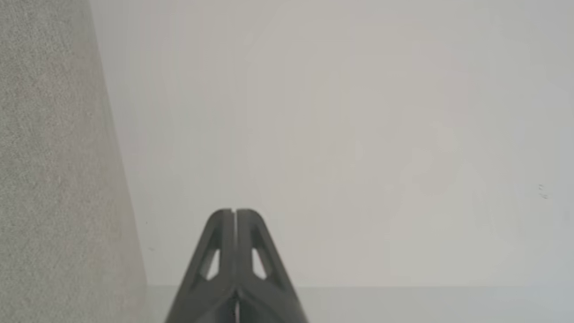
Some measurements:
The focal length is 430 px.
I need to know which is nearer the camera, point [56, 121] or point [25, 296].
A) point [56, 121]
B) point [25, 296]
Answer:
B
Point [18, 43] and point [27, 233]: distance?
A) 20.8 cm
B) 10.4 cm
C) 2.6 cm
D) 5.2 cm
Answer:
B
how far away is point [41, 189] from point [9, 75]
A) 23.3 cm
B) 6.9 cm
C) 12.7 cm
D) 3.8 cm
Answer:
B
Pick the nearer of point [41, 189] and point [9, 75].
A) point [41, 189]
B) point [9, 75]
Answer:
B
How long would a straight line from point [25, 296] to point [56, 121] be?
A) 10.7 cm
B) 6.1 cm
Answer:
A
